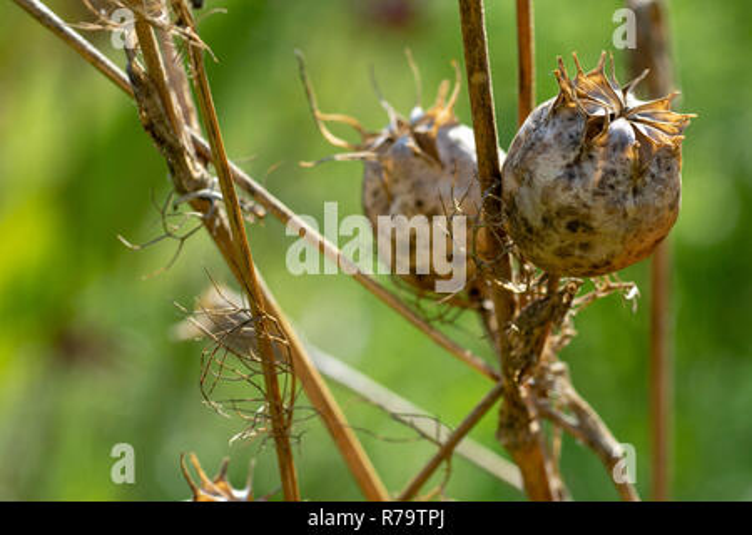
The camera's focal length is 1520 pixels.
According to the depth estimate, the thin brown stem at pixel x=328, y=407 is 6.3 inches from the camera.
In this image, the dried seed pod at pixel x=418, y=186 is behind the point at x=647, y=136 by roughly 1.0 inches.
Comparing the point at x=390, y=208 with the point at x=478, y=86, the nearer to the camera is the point at x=478, y=86.
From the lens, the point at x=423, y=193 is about 6.4 inches away.
